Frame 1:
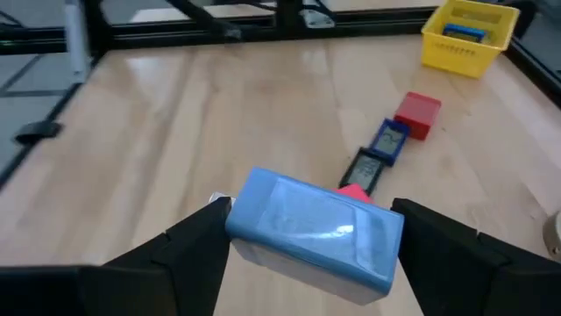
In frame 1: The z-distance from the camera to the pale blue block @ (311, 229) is 88 mm.
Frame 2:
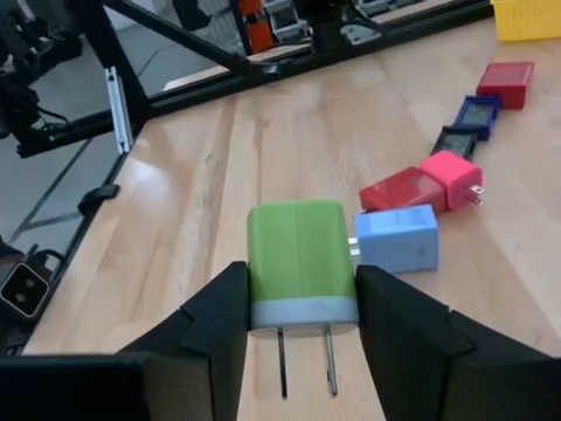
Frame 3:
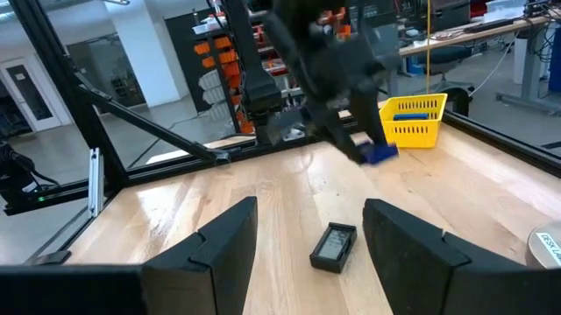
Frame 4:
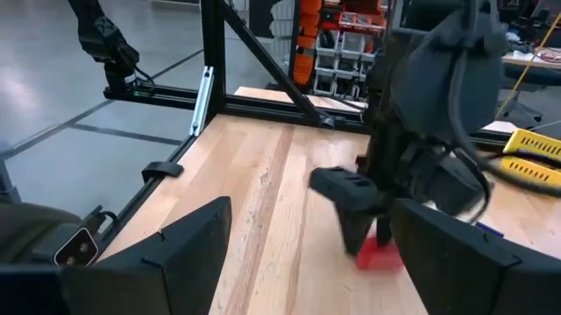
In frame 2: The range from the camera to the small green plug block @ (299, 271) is 97 mm.
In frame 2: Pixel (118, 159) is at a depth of 594 mm.
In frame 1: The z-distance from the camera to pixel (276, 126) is 386 mm.
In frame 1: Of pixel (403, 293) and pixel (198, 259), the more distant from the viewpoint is pixel (403, 293).
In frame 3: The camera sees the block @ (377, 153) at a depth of 333 mm.
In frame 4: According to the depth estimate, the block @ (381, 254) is 330 mm from the camera.
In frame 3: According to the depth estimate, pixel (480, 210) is 331 mm from the camera.
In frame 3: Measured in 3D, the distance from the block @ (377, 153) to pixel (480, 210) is 138 mm.
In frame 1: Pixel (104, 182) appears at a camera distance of 337 mm.
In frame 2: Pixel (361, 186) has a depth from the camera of 381 mm.
